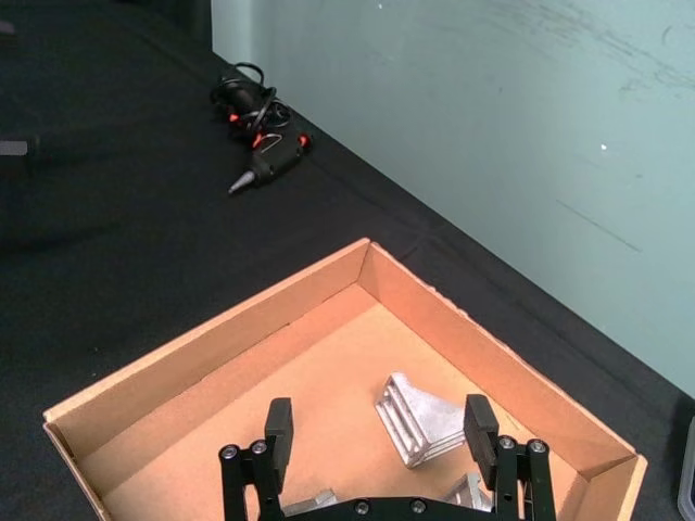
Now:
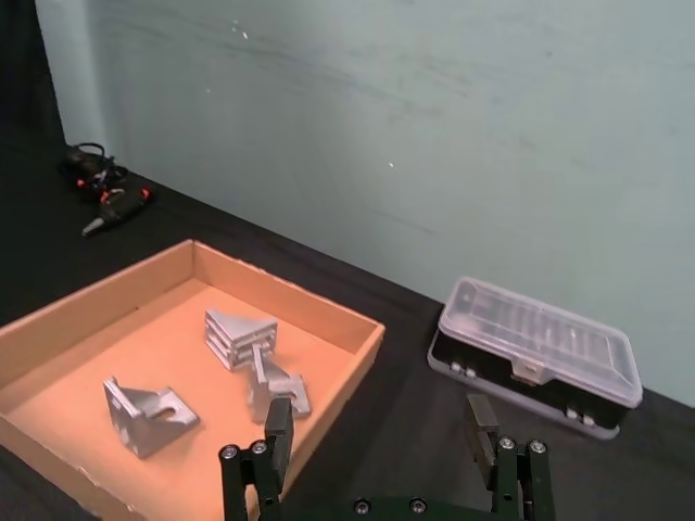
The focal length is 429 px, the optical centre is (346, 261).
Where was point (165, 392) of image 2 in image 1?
[324, 490]
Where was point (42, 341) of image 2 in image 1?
[177, 375]
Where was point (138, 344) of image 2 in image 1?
[289, 388]
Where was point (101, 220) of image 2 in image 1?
[252, 175]
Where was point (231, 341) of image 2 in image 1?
[425, 439]
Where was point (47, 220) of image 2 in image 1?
[190, 161]
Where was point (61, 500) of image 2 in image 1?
out of view
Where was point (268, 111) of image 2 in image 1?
[452, 45]
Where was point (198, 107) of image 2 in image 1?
[362, 26]
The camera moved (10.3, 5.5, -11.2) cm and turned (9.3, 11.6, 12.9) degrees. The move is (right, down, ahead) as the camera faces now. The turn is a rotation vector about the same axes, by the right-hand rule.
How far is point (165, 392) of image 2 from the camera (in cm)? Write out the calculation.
Same point in image 1: (324, 490)
Lens distortion: small
Corrected for the turn = (324, 490) rotated by (-9.3, -11.6, -12.9) degrees = (296, 604)
Disparity in y = 604 - 392 = 212 px
Pixels from centre = 604 - 261 = 343 px
Depth = (focal length · move down - pixels from centre · move ahead) / disparity = (429 · 5.5 - 343 · (-11.2)) / 212 = (2359.5 - (-3841.6)) / 212 = 6201.1 / 212 = 29.3 cm
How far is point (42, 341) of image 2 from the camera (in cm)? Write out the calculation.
Same point in image 1: (177, 375)
Lens distortion: small
Corrected for the turn = (177, 375) rotated by (-9.3, -11.6, -12.9) degrees = (95, 524)
Disparity in y = 524 - 341 = 183 px
Pixels from centre = 524 - 261 = 263 px
Depth = (focal length · move down - pixels from centre · move ahead) / disparity = (429 · 5.5 - 263 · (-11.2)) / 183 = (2359.5 - (-2945.6)) / 183 = 5305.1 / 183 = 29.0 cm
